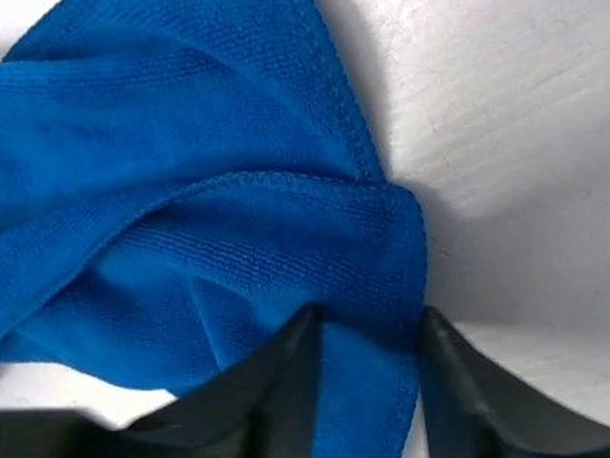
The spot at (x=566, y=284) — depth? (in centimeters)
12.7cm
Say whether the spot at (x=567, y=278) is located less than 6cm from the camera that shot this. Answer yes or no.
no
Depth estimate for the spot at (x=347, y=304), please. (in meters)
0.146m
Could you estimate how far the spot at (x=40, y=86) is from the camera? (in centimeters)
15.9cm
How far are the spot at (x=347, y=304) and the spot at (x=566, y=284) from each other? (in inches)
2.2in
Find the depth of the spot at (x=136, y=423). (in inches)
3.1in
